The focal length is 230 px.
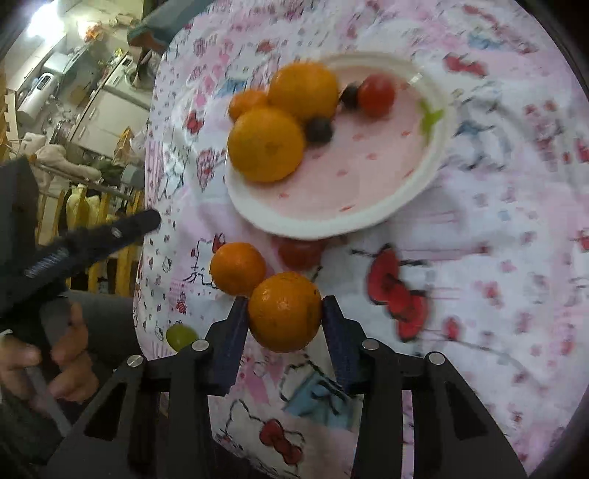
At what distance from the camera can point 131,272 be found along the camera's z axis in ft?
4.030

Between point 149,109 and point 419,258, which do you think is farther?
point 149,109

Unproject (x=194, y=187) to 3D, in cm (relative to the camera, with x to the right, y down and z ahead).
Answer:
(-10.2, -6.4, 23.5)

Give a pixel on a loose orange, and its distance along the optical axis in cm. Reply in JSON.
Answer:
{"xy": [285, 311], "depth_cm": 10.2}

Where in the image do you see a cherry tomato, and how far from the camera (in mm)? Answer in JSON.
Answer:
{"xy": [376, 95], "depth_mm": 137}

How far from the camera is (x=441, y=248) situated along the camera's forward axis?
0.109 meters

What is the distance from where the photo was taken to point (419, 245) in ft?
0.384

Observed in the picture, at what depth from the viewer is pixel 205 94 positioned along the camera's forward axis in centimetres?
26.3

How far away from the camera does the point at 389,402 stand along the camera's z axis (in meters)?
0.047

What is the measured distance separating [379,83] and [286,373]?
23.0cm

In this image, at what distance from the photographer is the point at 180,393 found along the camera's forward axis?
0.051m

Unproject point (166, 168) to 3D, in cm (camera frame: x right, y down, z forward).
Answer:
(-16.2, -10.5, 26.9)

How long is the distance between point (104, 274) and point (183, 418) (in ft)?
6.990

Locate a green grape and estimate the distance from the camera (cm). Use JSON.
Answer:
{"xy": [180, 335], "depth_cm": 18.5}

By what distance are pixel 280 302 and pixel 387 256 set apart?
7.2 centimetres

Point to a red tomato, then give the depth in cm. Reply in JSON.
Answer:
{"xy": [300, 252], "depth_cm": 14.9}

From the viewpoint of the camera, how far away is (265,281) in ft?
0.381

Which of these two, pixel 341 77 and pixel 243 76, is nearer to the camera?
pixel 341 77

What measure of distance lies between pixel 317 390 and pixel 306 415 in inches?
0.87

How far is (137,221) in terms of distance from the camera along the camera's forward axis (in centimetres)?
12.8

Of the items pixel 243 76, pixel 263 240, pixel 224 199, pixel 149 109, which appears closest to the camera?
pixel 263 240
